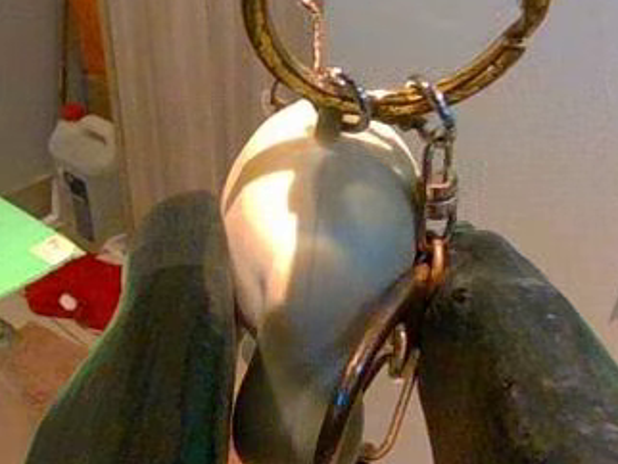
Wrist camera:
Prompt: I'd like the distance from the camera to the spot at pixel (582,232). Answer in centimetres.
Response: Approximately 53.1 centimetres.

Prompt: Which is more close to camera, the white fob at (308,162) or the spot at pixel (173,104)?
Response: Looks like the white fob at (308,162).

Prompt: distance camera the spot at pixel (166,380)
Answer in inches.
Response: Maybe 2.5 inches.

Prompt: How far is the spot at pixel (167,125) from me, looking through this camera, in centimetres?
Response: Roughly 101.6 centimetres from the viewpoint.

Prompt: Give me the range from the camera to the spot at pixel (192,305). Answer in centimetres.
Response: It's about 7.2 centimetres away.

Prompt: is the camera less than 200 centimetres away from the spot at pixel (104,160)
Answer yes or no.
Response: yes

